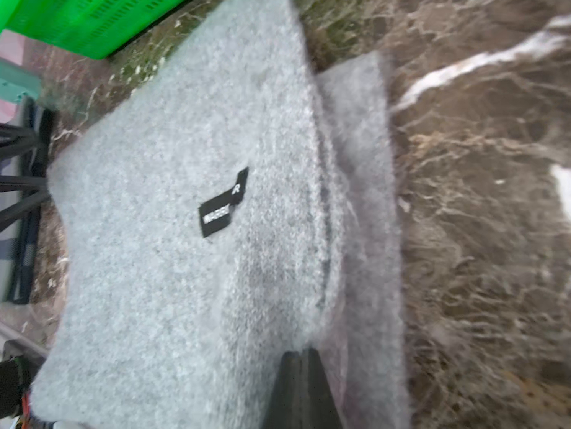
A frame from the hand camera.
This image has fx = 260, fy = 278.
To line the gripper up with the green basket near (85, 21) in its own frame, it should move 21.0 centimetres left and 13.8 centimetres up.
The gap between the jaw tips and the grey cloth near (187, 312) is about 7.7 centimetres.
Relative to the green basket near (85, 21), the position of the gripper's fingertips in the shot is lower.
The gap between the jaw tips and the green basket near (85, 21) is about 35.0 centimetres.
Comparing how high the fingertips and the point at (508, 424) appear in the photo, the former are higher.
